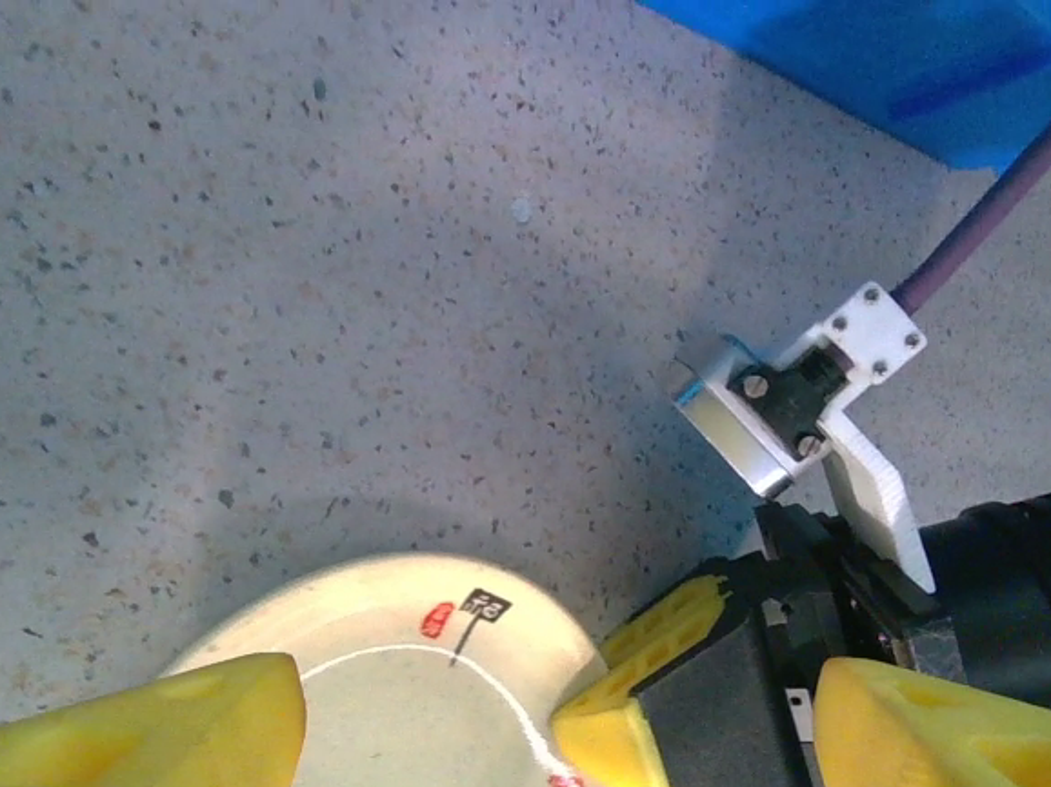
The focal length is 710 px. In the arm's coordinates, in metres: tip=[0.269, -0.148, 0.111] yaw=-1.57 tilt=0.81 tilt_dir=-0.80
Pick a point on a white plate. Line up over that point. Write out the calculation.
White plate: at (440, 662)
Where the gripper would land: (339, 602)
Gap right in the image ~ 0.033 m
Gap up in the image ~ -0.021 m
Image right, in the arm's axes = (cos(yaw), sin(yaw)) = (cos(-1.57), sin(-1.57)) = (0.001, -1.000)
Image up, in the arm's axes = (-sin(yaw), cos(yaw)) = (1.000, 0.001)
Move = gap right * image right + gap up * image up = 0.033 * (0.001, -1.000) + (-0.021) * (1.000, 0.001) = (-0.021, -0.033) m
Target = tip + move = (0.269, -0.148) + (-0.021, -0.033) = (0.248, -0.181) m
Length of the move = sqrt((-0.021)**2 + (-0.033)**2) = 0.039 m
Lined up already (within 0.02 m)? 0.039 >= 0.02, so no
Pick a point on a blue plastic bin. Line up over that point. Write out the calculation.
Blue plastic bin: at (960, 77)
Where the gripper would land: (339, 602)
Gap right in the image ~ 0.225 m
Gap up in the image ~ 0.181 m
Image right, in the arm's axes = (cos(yaw), sin(yaw)) = (cos(-1.57), sin(-1.57)) = (0.001, -1.000)
Image up, in the arm's axes = (-sin(yaw), cos(yaw)) = (1.000, 0.001)
Move = gap right * image right + gap up * image up = 0.225 * (0.001, -1.000) + 0.181 * (1.000, 0.001) = (0.181, -0.225) m
Target = tip + move = (0.269, -0.148) + (0.181, -0.225) = (0.450, -0.373) m
Length of the move = sqrt(0.181**2 + (-0.225)**2) = 0.289 m
Lined up already (within 0.02 m)? 0.289 >= 0.02, so no
